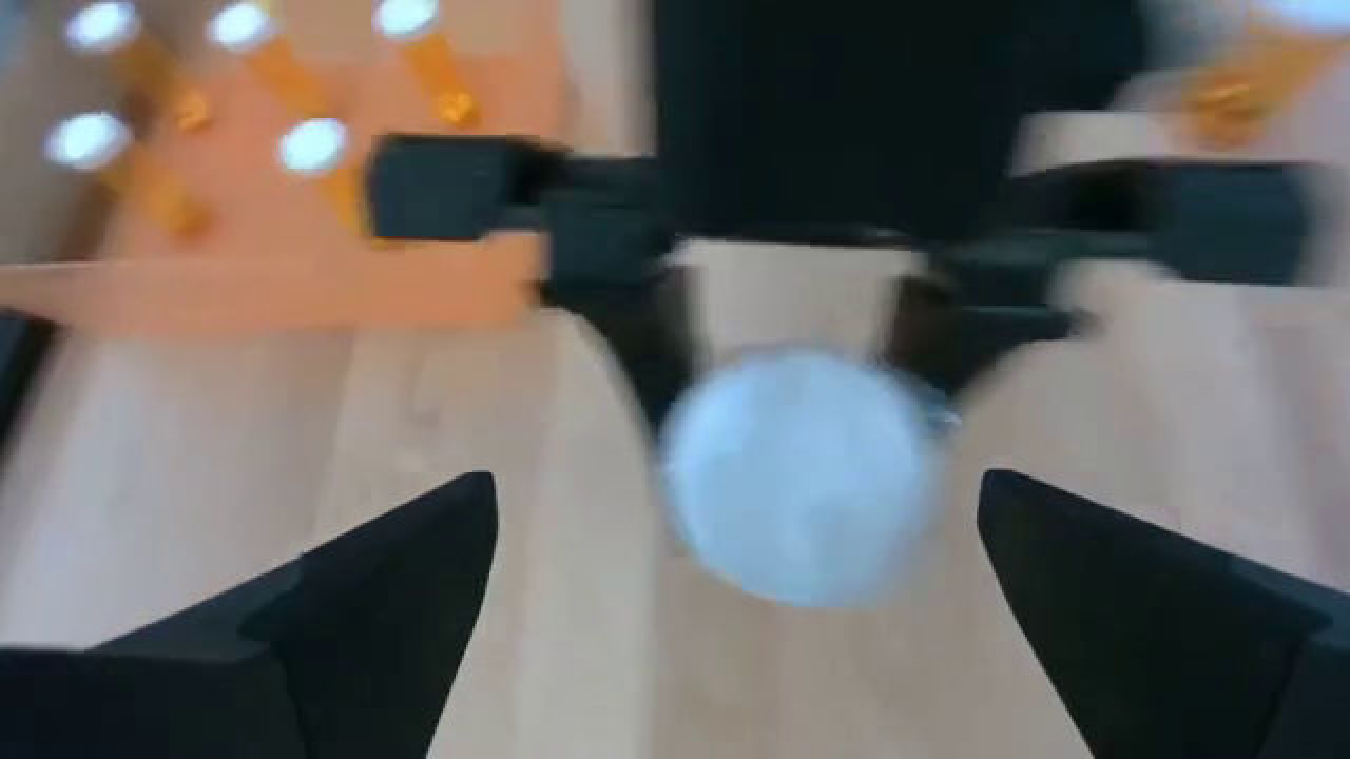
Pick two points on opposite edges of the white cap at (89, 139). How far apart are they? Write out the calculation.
True size ≈ 2.9 cm
Edges: (64, 165), (113, 116)
Size in pixels = √((113 - 64)² + (165 - 116)²) = 69 px
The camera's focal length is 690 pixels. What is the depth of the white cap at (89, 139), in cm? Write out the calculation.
Distance from the camera = focal length · true size / size in pixels = 690 · 2.9 / 69 = 29.0 cm
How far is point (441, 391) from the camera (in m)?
0.297
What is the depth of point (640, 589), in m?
0.256
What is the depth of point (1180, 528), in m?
0.244
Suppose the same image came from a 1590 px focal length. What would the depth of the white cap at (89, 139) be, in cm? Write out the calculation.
Distance from the camera = focal length · true size / size in pixels = 1590 · 2.9 / 69 = 66.8 cm
